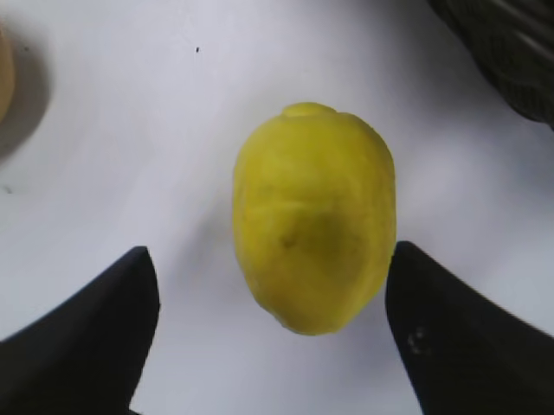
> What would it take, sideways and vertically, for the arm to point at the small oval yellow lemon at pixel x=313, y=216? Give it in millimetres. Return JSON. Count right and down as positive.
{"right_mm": 12, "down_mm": -12}
